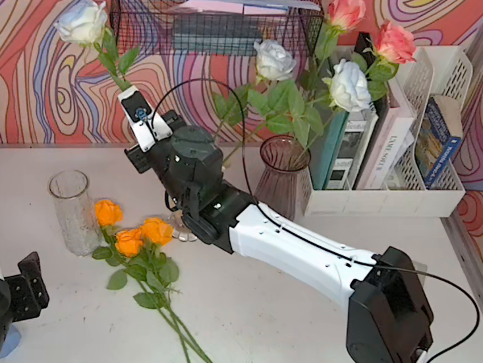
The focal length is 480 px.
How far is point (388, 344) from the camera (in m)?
0.516
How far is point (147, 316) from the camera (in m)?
0.943
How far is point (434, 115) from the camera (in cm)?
104.1
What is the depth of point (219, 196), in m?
0.678
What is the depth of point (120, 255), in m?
1.002
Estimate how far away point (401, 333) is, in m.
0.537
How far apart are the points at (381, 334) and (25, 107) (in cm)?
95.3
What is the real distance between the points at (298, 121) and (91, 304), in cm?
52.9
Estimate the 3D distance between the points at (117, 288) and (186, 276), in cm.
14.2
